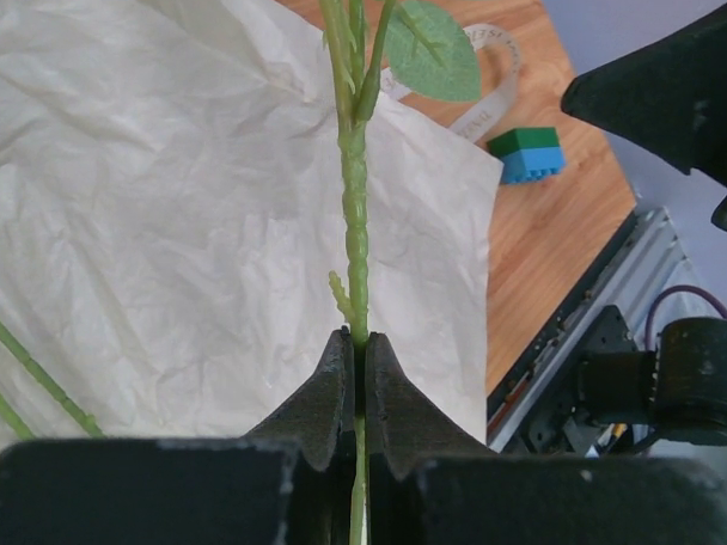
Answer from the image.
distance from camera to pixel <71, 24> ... 269 millimetres.
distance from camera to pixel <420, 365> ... 362 millimetres.
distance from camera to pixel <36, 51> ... 257 millimetres.
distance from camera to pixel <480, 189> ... 433 millimetres.
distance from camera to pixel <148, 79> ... 288 millimetres.
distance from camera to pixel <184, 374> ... 268 millimetres.
